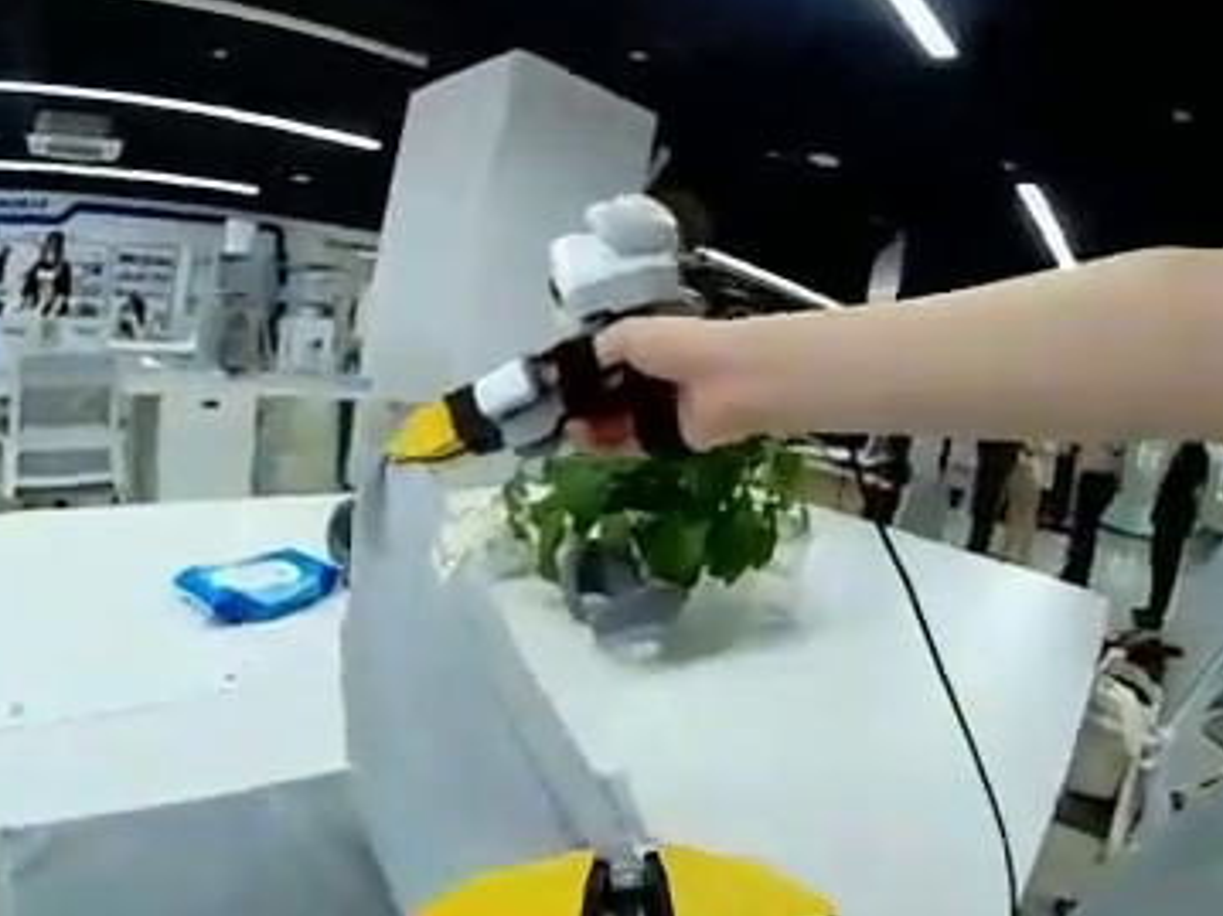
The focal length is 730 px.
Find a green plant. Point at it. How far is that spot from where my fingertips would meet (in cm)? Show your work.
Where the fingertips would meet: pixel (641, 801), depth ≈ 12.4 cm
Green plant: pixel (713, 512), depth ≈ 84.5 cm
Forward = object depth - fingertip depth = 84.5 - 12.4 = 72.1 cm
Right of the fingertips ≈ 7.1 cm
Down from the fingertips ≈ -6.3 cm
Straight-line distance = sqrt(forward^2 + right^2 + down^2) = sqrt(72.1^2 + 7.1^2 + (-6.3)^2) = 72.7 cm
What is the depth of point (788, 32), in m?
2.91
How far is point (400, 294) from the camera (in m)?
3.69
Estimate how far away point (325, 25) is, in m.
2.99
